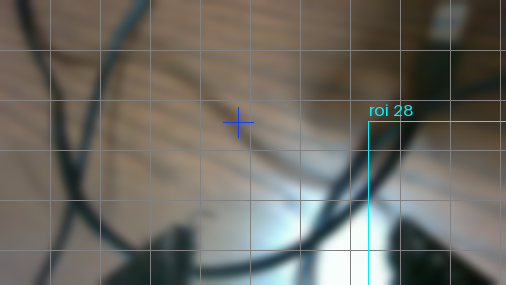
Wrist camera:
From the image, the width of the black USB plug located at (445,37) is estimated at 0.5 in.
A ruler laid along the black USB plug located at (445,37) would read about 1.4 in.
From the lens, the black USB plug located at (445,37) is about 4.8 in away.
